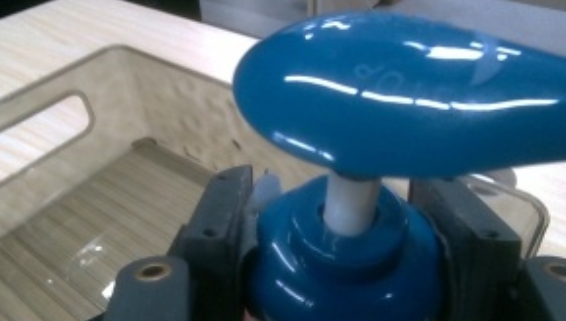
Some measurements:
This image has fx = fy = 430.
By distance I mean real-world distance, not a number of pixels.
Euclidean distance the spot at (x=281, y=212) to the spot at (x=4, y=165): 303 mm
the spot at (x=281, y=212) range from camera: 79 mm
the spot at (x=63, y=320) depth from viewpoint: 216 mm
